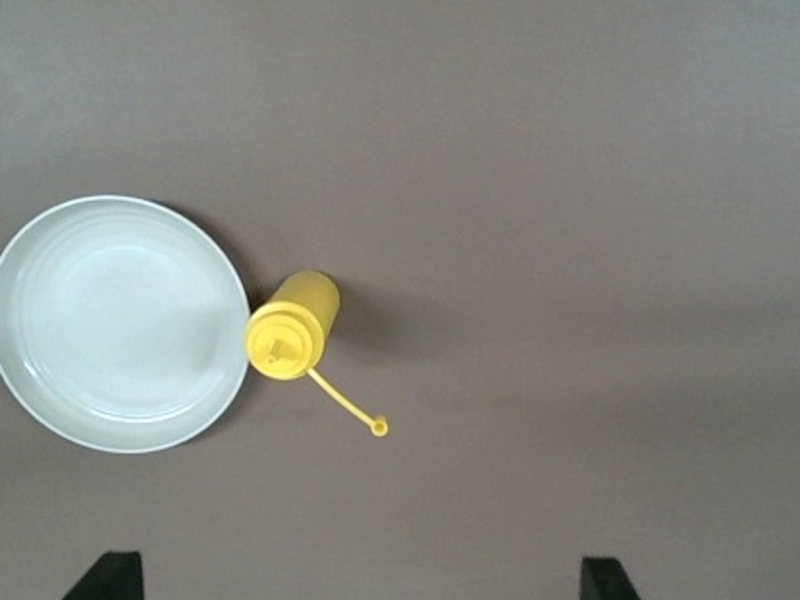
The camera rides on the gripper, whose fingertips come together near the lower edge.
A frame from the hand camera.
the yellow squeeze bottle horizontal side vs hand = Left
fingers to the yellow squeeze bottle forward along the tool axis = 10.7 inches
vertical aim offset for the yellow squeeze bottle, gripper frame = Up: 0.4 inches
